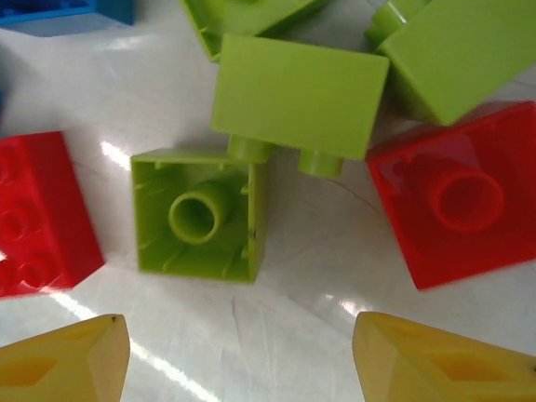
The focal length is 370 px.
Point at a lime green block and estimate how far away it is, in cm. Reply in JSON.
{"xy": [305, 98], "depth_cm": 7.0}
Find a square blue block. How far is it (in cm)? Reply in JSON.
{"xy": [43, 3], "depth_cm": 9.9}
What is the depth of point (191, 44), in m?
0.10
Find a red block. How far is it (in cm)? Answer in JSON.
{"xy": [26, 223], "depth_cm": 10.4}
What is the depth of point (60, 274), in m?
0.11
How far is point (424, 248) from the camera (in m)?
0.08
